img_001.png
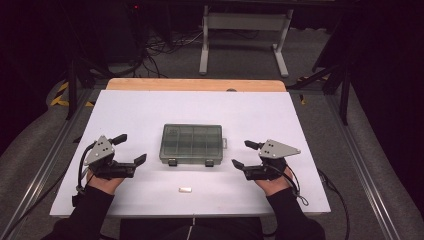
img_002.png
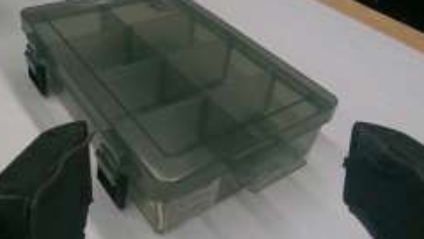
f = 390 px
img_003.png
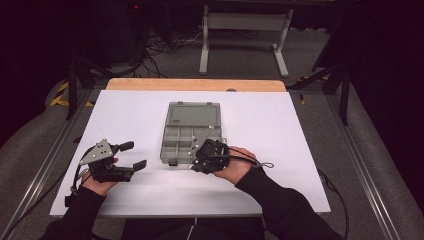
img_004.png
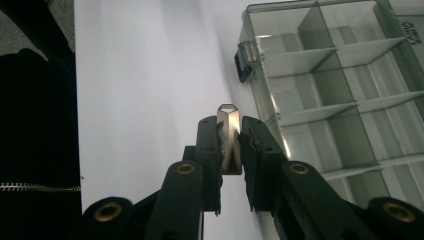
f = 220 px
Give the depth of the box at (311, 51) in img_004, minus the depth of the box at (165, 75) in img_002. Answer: -9.4 cm
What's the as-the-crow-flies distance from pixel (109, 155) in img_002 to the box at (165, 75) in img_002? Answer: approximately 8.6 cm
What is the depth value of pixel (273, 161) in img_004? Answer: approximately 7.1 cm
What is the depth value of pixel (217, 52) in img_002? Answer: approximately 29.5 cm
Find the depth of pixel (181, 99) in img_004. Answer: approximately 19.7 cm
